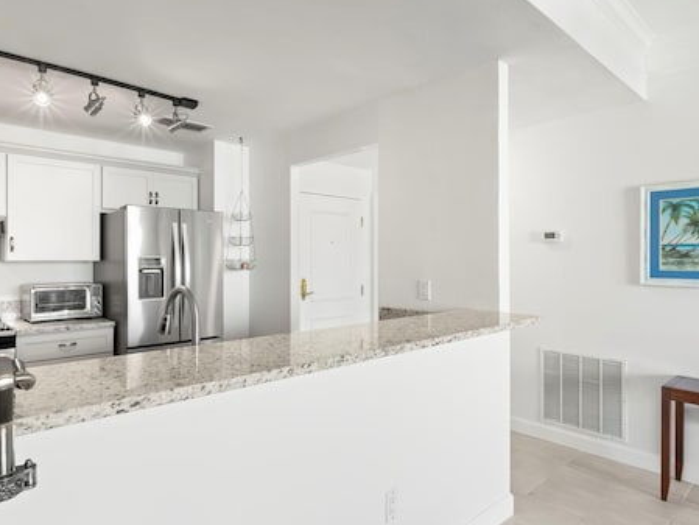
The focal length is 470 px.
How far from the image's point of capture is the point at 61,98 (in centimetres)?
292

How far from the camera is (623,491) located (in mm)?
2845

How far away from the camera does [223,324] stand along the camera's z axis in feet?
13.2

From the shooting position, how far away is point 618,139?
3.22m

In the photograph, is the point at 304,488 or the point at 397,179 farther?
the point at 397,179

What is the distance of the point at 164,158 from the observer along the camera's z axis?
4347mm

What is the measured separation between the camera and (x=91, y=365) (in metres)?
1.14

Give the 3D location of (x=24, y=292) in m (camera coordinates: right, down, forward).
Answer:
(-2.56, 0.23, 3.55)

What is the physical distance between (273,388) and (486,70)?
78.4 inches

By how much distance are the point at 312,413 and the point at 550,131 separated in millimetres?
2931

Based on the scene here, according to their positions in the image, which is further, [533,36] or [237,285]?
[237,285]

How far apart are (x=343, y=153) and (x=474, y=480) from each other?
226 cm

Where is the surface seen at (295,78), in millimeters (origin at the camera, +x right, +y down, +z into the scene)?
(-320, -1059, 2716)

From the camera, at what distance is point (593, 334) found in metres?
3.37

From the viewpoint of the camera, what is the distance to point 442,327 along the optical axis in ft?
6.40

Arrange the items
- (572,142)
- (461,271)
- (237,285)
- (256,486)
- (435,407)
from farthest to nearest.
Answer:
(237,285) > (572,142) > (461,271) > (435,407) > (256,486)

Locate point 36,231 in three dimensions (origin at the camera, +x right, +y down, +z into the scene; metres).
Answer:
(-2.35, -0.23, 3.40)

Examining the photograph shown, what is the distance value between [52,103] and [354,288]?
3.11 meters

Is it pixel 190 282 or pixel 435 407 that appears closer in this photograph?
pixel 435 407

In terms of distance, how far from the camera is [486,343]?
2326mm

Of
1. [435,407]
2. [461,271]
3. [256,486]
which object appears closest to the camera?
[256,486]

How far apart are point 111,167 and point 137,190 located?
274 millimetres

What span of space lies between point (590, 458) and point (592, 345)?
2.45 feet
